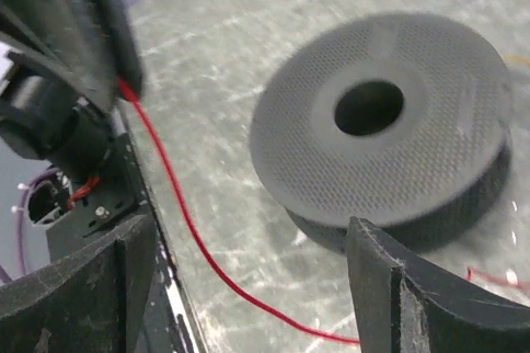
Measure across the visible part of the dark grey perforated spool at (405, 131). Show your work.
Physical size ≈ 19.1 cm
Edge pixels: (251, 133), (507, 130)
Apparent size = √((507 - 251)² + (133 - 130)²) = 256 px
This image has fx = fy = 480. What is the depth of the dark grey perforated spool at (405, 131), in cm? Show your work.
Depth = focal length · physical size / apparent size = 480 · 19.1 / 256 = 35.8 cm
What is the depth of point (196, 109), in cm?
54.4
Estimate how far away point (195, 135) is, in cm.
52.2
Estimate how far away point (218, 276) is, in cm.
41.8
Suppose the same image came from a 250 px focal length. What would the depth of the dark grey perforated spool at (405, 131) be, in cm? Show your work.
Depth = focal length · physical size / apparent size = 250 · 19.1 / 256 = 18.7 cm
